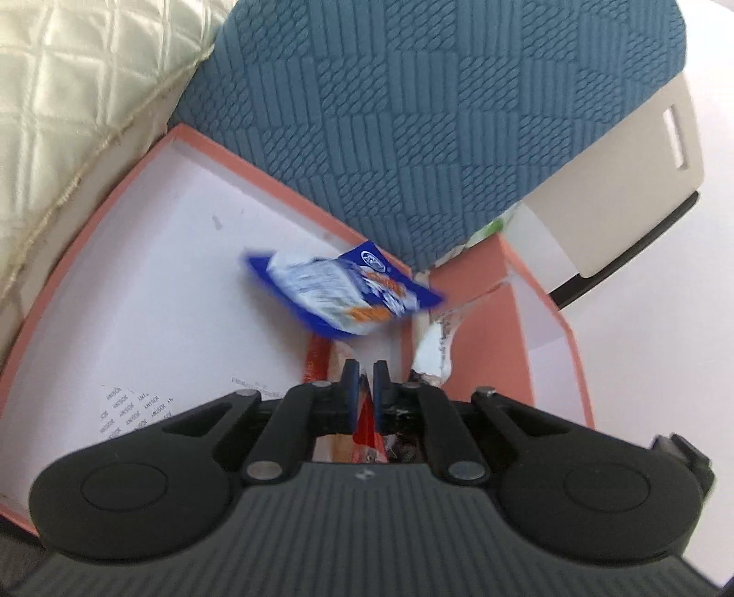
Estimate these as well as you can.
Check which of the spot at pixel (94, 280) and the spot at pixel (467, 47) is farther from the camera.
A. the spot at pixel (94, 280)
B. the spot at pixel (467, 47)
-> B. the spot at pixel (467, 47)
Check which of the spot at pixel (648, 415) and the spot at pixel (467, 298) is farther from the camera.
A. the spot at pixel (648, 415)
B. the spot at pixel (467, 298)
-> A. the spot at pixel (648, 415)
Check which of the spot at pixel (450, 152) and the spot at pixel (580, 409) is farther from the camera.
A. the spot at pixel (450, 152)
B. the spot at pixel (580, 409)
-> B. the spot at pixel (580, 409)
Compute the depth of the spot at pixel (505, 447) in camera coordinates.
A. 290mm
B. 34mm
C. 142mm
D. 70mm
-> D. 70mm
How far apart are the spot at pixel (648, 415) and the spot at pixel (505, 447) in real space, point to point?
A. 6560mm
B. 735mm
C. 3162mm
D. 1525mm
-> B. 735mm
